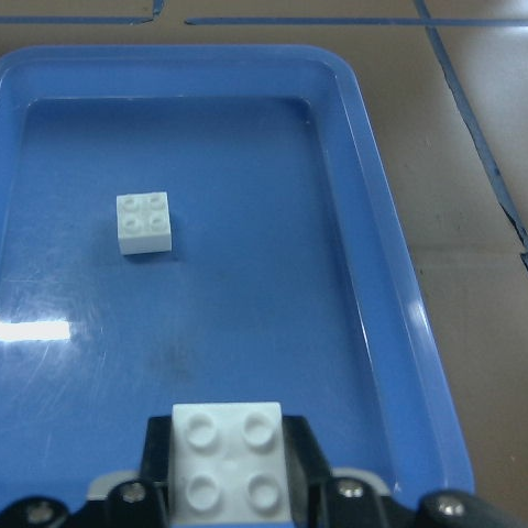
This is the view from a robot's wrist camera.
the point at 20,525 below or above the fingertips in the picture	Below
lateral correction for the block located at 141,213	Left 4.2 centimeters
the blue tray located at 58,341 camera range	28.8 centimeters
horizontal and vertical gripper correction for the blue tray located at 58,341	Left 8.6 centimeters, then up 0.3 centimeters
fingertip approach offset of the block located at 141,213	15.6 centimeters
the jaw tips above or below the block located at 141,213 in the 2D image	Below
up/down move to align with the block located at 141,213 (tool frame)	Up 7.5 centimeters
